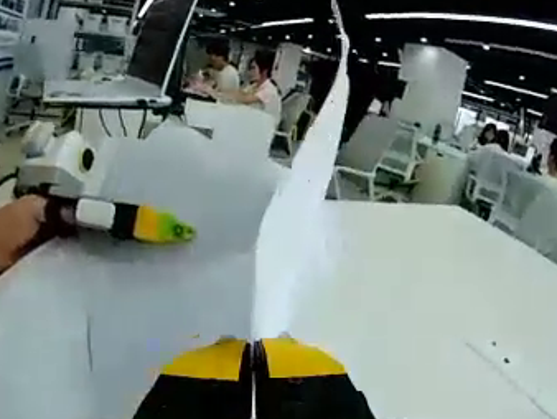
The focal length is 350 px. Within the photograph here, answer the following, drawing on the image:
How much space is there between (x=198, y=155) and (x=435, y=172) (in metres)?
3.38

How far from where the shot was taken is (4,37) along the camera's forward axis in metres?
2.45

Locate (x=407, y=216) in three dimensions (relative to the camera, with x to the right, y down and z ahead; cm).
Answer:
(31.6, 2.1, 81.0)

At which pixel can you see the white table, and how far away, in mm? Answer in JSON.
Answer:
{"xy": [500, 329], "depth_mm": 401}

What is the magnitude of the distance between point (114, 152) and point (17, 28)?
4.25 metres

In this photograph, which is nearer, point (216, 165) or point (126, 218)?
point (126, 218)

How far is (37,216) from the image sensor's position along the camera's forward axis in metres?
0.25

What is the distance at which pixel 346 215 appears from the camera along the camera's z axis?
28.31 inches

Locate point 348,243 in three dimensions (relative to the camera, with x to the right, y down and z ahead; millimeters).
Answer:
(119, 58, 582)

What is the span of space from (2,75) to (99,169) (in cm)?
392.7

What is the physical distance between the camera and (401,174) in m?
3.27

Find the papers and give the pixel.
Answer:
(294, 197)

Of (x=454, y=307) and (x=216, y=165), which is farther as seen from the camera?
(x=454, y=307)

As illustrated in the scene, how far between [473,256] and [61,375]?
724 mm

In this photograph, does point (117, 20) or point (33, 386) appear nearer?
point (33, 386)

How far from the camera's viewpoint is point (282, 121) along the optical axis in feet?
9.32

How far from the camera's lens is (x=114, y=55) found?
13.274 ft

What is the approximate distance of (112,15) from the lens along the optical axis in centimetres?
388.6

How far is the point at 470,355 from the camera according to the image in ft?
1.12
